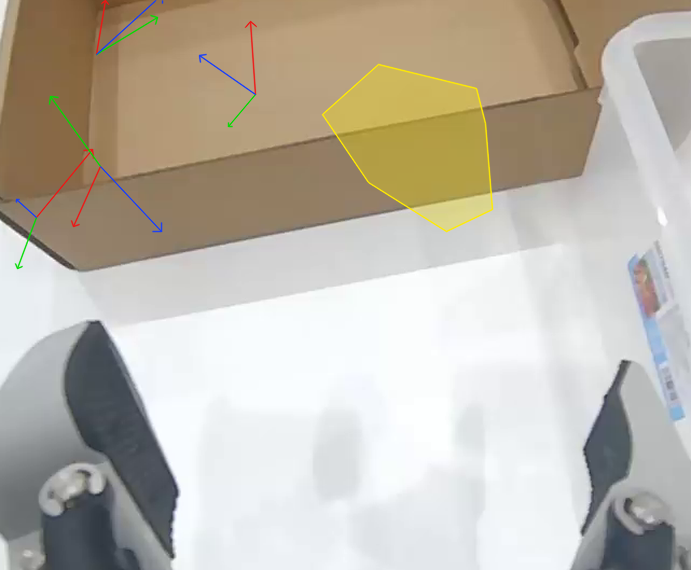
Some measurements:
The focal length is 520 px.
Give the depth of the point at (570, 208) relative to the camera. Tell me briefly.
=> Close to 259 mm.
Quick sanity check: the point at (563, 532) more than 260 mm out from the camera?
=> no
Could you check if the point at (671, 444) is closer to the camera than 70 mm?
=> no
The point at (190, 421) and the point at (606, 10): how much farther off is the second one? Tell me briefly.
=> Roughly 56 mm farther from the camera.
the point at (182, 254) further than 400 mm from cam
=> no
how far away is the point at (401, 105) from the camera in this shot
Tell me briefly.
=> 298 mm, roughly.
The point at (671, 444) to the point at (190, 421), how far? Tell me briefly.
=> Estimated: 191 mm.
